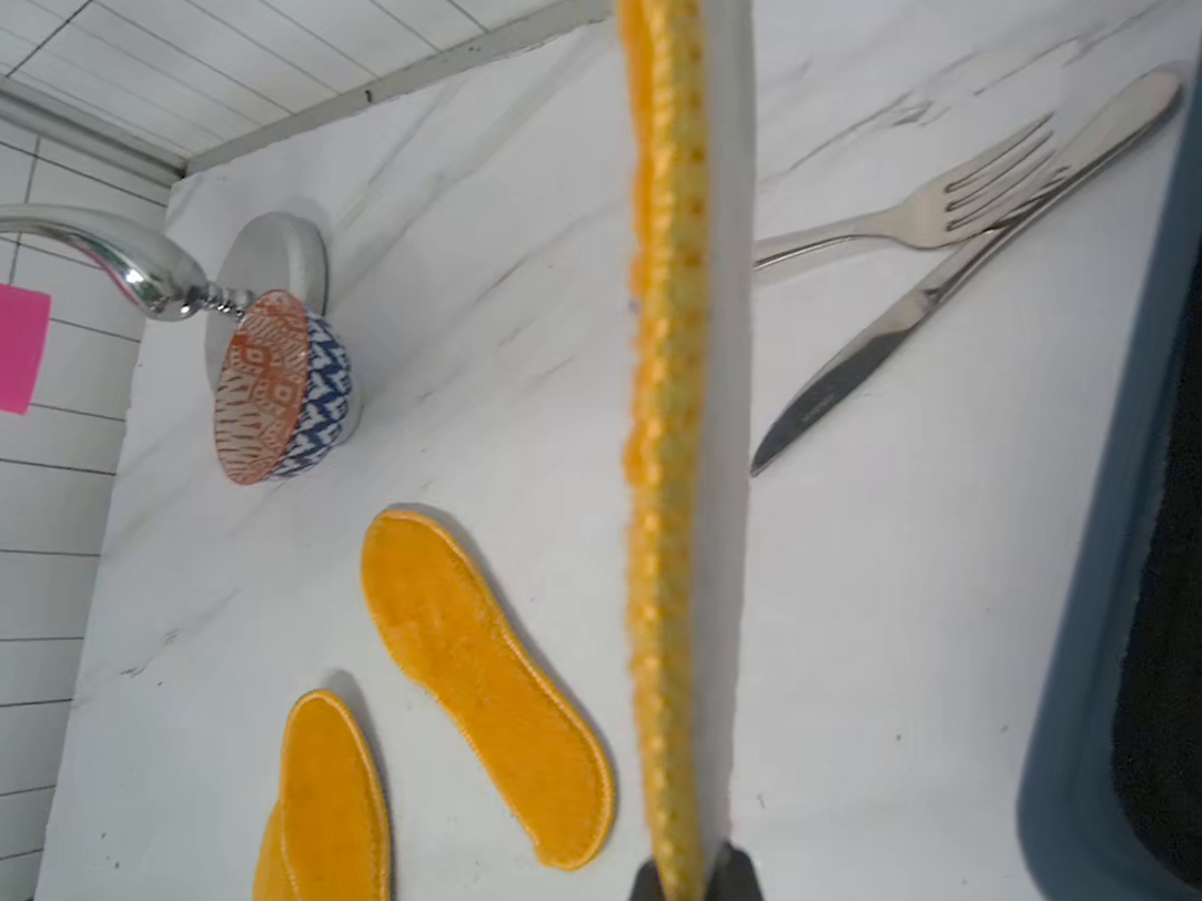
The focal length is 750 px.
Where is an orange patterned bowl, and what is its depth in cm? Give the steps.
Location: (283, 394)
Opposite edges: (283, 291), (283, 477)
Apparent span = 477 - 291 = 186 px
True span: about 11.2 cm
Distance from the camera = focal length * true span / apparent span = 750 * 11.2 / 186 = 45.2 cm
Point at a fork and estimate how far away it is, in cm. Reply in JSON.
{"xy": [963, 200], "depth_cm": 27.5}
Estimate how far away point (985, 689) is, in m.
0.248
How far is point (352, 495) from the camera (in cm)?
48.8
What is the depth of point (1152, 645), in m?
0.214
